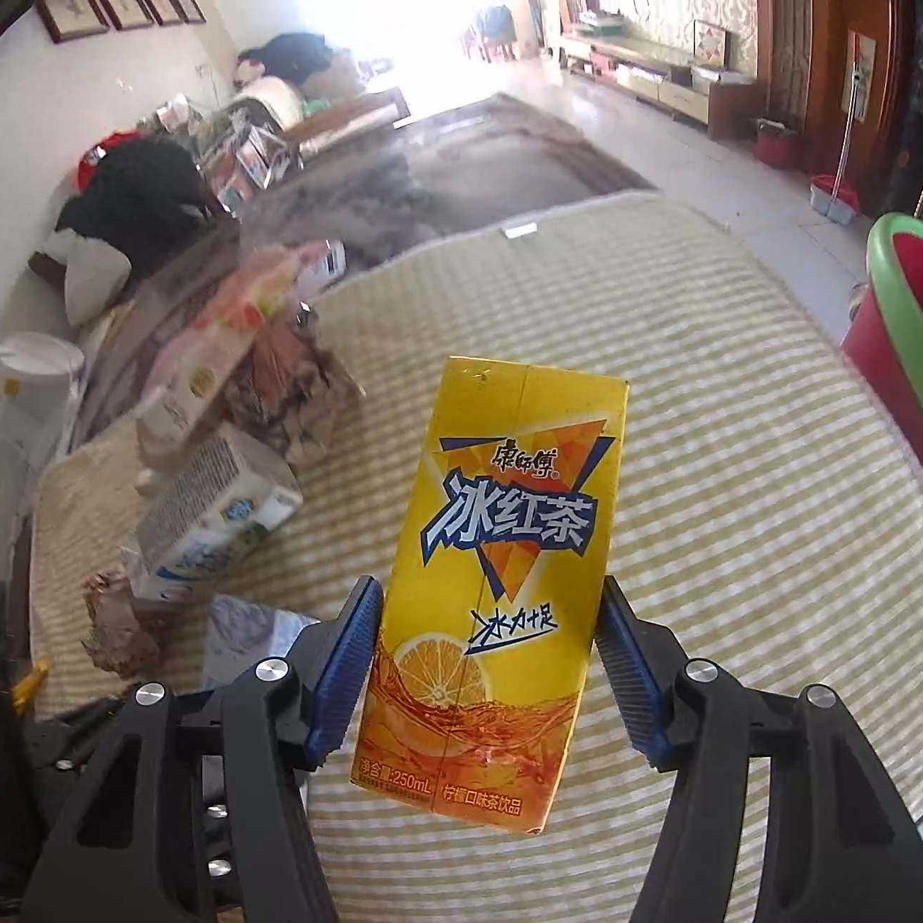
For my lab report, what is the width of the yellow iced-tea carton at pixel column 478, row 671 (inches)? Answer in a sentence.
The span of the yellow iced-tea carton at pixel column 478, row 671 from edge to edge is 2.1 in.
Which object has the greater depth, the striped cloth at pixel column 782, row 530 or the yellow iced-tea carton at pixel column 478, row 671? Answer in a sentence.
Of the two, the striped cloth at pixel column 782, row 530 and the yellow iced-tea carton at pixel column 478, row 671, the farther is the striped cloth.
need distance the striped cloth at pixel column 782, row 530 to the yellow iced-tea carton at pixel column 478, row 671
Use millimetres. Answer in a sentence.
The striped cloth at pixel column 782, row 530 and the yellow iced-tea carton at pixel column 478, row 671 are 163 mm apart.
